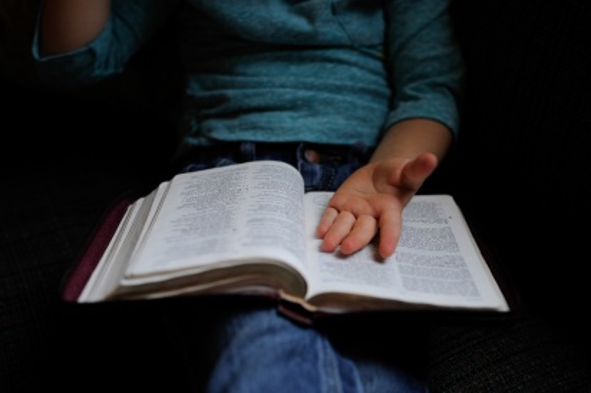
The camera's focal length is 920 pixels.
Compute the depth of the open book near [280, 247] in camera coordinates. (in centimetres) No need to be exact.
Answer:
61 cm
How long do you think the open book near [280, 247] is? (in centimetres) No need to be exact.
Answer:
27 cm
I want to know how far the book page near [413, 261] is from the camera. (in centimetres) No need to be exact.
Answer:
66 cm
